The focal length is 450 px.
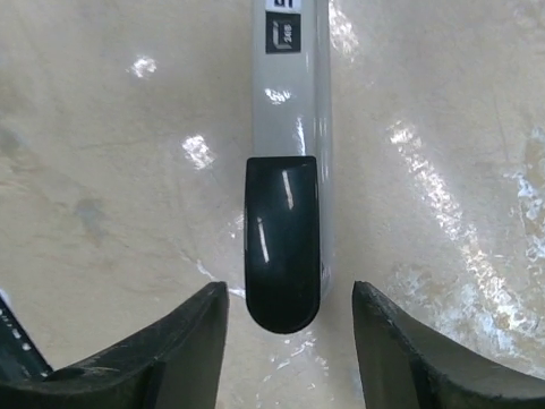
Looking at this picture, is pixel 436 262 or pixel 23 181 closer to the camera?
pixel 436 262

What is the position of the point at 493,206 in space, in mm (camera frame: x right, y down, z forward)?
(100, 1, 197)

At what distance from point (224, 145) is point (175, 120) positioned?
0.087ft

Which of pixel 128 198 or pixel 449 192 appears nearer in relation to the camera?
pixel 449 192

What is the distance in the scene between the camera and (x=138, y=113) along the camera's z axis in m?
0.22

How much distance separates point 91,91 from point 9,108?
0.145 feet

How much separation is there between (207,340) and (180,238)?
0.366 feet

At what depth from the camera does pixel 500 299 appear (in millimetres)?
200

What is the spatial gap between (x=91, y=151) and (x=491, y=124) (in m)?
0.19

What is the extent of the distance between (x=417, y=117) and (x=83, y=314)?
19.3cm

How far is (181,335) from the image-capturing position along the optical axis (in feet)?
0.31

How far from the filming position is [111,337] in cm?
23.2

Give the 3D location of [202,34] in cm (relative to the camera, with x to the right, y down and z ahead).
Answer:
(-3.2, -7.7, 21.0)

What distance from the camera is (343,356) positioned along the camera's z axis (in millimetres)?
214

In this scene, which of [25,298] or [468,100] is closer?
[468,100]

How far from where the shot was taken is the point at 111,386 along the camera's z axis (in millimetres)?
61

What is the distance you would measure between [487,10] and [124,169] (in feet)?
0.59

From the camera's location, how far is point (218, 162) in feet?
0.70

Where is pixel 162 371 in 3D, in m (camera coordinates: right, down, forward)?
(-0.019, 0.029, 0.076)

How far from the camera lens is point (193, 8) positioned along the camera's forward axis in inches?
8.27

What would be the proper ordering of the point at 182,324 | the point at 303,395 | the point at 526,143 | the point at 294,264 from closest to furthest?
the point at 182,324, the point at 294,264, the point at 526,143, the point at 303,395

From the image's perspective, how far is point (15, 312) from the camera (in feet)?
0.78

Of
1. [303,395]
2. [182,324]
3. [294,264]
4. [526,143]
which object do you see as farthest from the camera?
[303,395]
